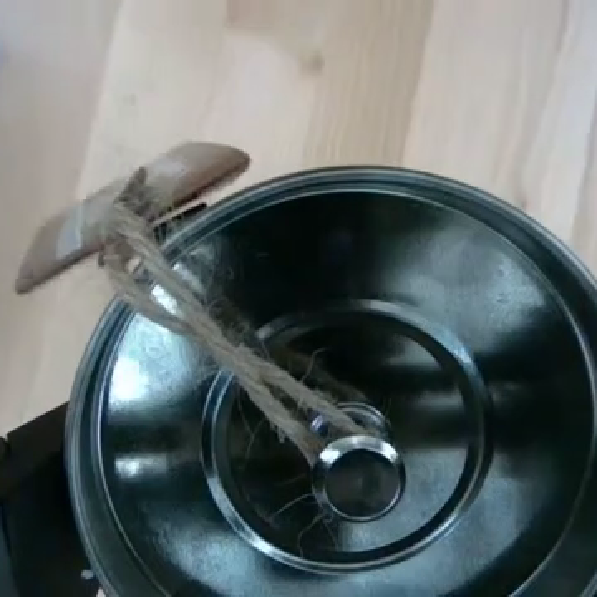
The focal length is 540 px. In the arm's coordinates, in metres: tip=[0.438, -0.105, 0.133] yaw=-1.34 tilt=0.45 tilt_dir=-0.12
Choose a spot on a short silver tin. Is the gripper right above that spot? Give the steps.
Short silver tin: at (355, 382)
Where the gripper would land: (326, 397)
Gap right in the image ≈ -0.001 m
Gap up in the image ≈ 0.004 m
Image right, in the arm's axes = (cos(yaw), sin(yaw)) = (cos(-1.34), sin(-1.34)) = (0.229, -0.973)
Image up, in the arm's axes = (-sin(yaw), cos(yaw)) = (0.973, 0.229)
Move = gap right · image right + gap up · image up = -0.001 · (0.229, -0.973) + 0.004 · (0.973, 0.229) = (0.004, 0.002) m
Target = tip + move = (0.438, -0.105) + (0.004, 0.002) = (0.442, -0.103) m
Length of the move = √(0.004² + 0.002²) = 0.004 m
Lined up (within 0.02 m)? 0.004 < 0.02, so yes
